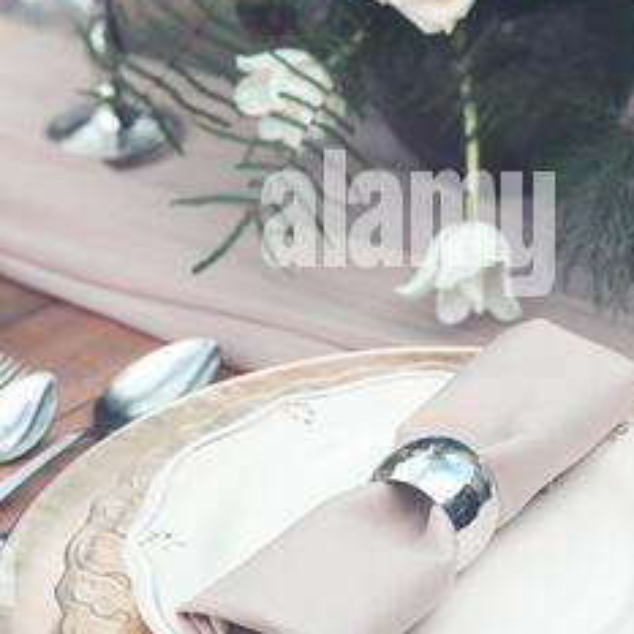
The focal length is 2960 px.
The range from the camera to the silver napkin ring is 104cm.
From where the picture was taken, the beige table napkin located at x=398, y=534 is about 102cm away.
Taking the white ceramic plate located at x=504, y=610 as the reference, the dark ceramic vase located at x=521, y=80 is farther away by 32cm.
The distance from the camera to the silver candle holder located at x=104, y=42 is 150cm.
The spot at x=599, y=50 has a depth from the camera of 137cm.
